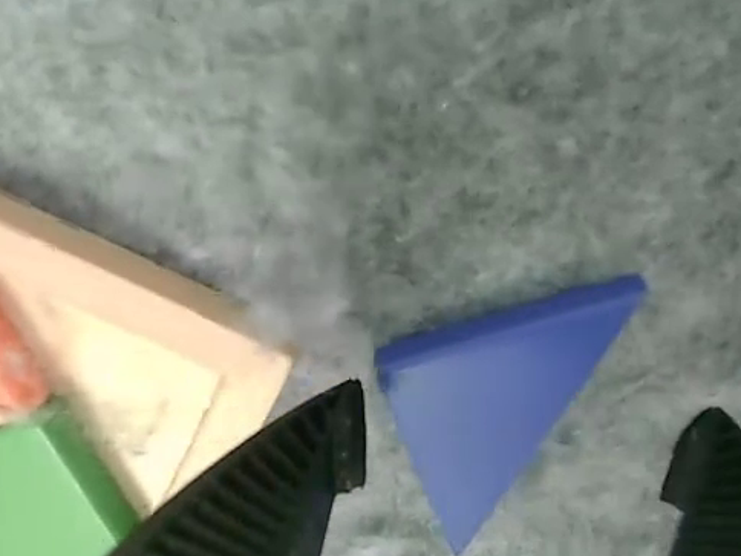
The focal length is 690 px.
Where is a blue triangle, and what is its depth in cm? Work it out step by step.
Position in the image: (478, 389)
Opposite edges: (436, 330), (555, 420)
Apparent size = √((555 - 436)² + (420 - 330)²) = 149 px
Real size ≈ 2.8 cm
Depth = focal length × real size / apparent size = 690 × 2.8 / 149 = 13.0 cm
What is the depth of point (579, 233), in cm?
11.8
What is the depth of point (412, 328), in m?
0.127
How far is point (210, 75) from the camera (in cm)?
11.0
